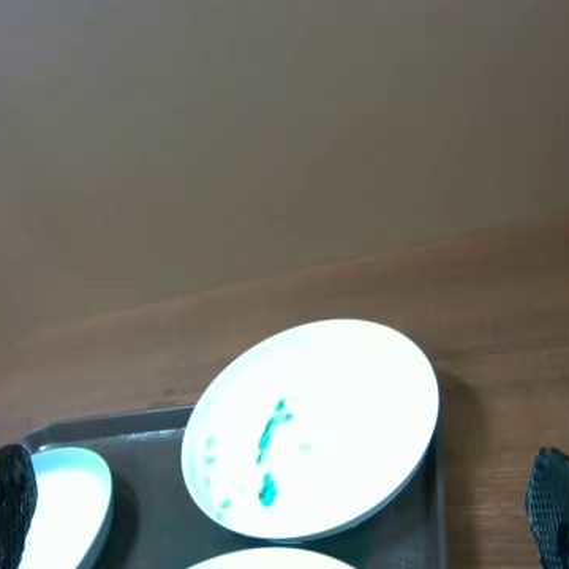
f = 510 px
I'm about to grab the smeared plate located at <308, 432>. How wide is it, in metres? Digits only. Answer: 0.176
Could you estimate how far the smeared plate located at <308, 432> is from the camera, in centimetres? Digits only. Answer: 36.1
